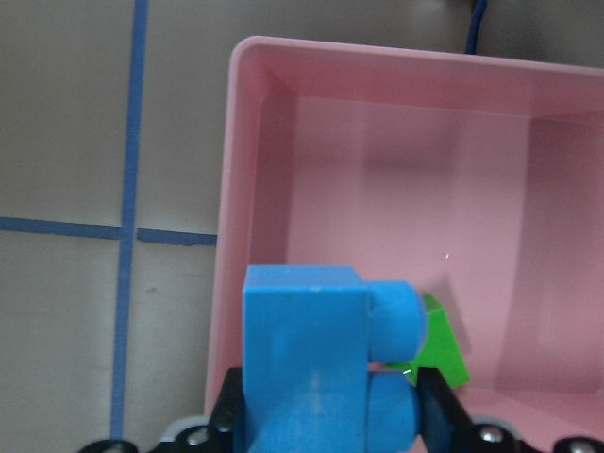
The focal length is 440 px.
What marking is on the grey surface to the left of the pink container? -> Crossing blue lines
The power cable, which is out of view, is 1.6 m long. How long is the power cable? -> The power cable is 1.6 m long.
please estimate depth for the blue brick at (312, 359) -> approximately 0.130 m
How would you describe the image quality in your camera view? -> Slightly soft and grainy
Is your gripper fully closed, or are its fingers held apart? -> My gripper's fingers are held apart, closed around an object.
